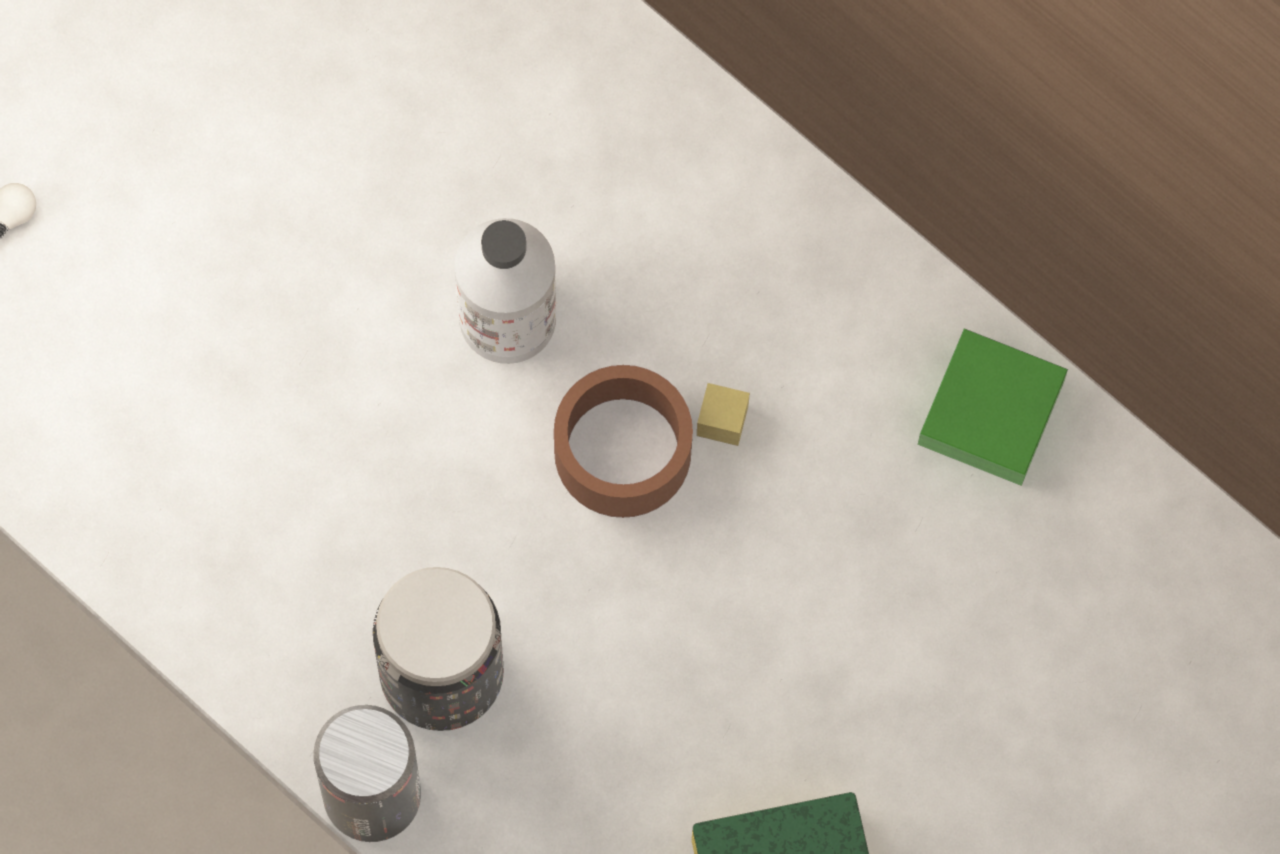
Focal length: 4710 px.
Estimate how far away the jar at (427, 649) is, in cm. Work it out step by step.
Physical size ≈ 8.4 cm
Opposite edges: (375, 653), (501, 644)
Apparent size = √((501 − 375)² + (653 − 644)²) = 126 px
Depth = focal length × physical size / apparent size = 4710 × 8.4 / 126 = 314.0 cm
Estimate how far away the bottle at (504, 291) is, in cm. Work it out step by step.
Physical size ≈ 6.7 cm
Opposite edges: (456, 291), (555, 291)
Apparent size = 555 − 456 = 99 px
Depth = focal length × physical size / apparent size = 4710 × 6.7 / 99 = 318.8 cm
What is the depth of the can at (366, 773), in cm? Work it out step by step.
Physical size ≈ 6.4 cm
Opposite edges: (319, 783), (416, 763)
Apparent size = √((416 − 319)² + (783 − 763)²) = 99 px
Depth = focal length × physical size / apparent size = 4710 × 6.4 / 99 = 304.5 cm
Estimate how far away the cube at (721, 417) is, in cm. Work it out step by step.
Physical size ≈ 3.7 cm
Opposite edges: (716, 440), (729, 388)
Apparent size = √((729 − 716)² + (440 − 388)²) = 54 px
Depth = focal length × physical size / apparent size = 4710 × 3.7 / 54 = 322.7 cm
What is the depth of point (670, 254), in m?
3.29
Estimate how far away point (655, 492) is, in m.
3.19
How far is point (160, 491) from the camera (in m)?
3.23
